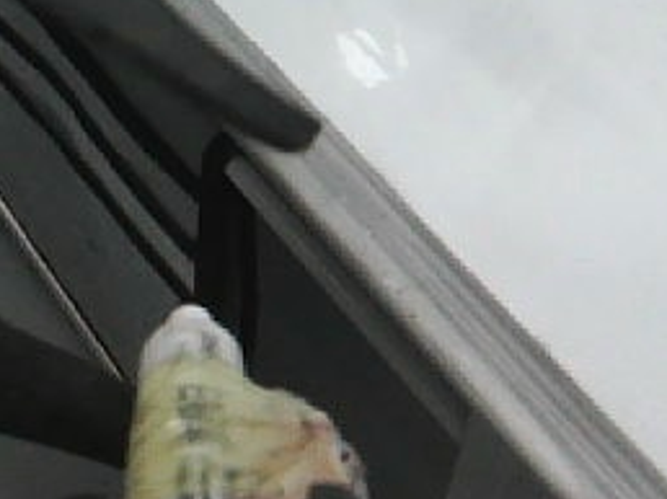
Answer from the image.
Of pixel (577, 417) and pixel (192, 71), the one nearer the lens is pixel (192, 71).
Pixel (146, 414) appears at a camera distance of fourteen centimetres.
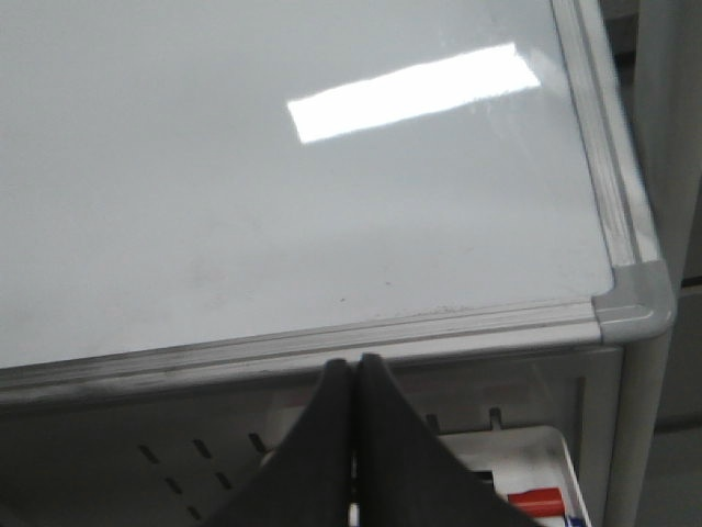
Of pixel (303, 486) and pixel (255, 154), the one nearer the lens is pixel (303, 486).
Pixel (443, 141) appears at a camera distance of twenty-six centimetres.
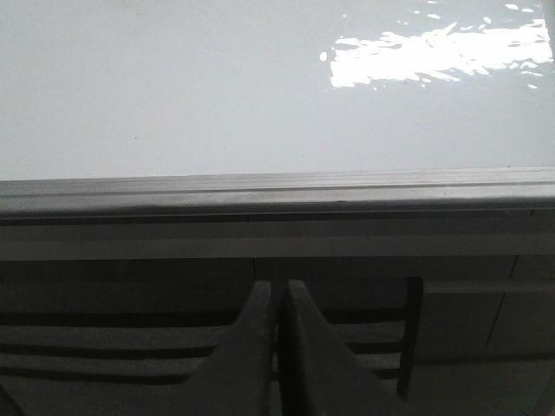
Pixel (283, 116) appears at a camera distance of twenty-five centimetres.
